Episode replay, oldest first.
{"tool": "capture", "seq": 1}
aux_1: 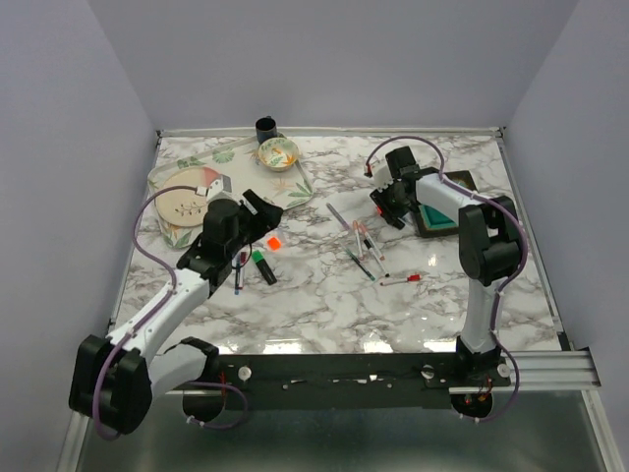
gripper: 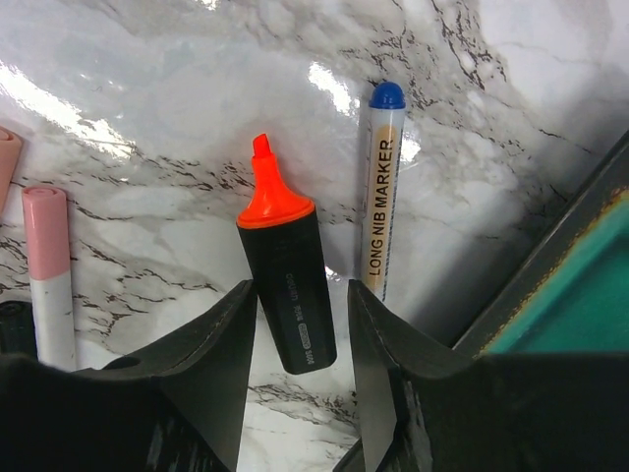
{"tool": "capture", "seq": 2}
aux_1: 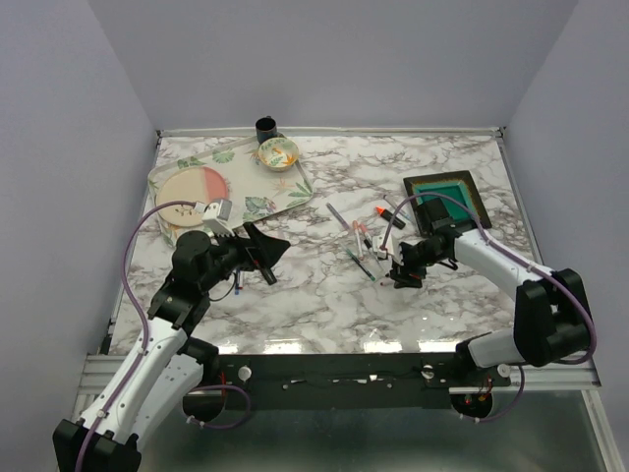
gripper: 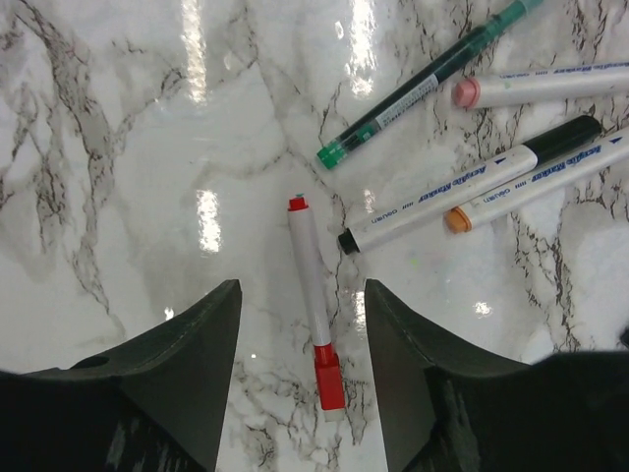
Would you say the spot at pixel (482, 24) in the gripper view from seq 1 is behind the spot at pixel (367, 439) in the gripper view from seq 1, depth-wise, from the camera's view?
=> yes
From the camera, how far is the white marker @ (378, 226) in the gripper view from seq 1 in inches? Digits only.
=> 5.6
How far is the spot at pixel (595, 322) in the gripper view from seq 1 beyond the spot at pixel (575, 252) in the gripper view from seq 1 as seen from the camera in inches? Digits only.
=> 1.0
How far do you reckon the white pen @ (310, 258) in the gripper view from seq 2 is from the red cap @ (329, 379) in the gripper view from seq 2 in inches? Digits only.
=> 2.3
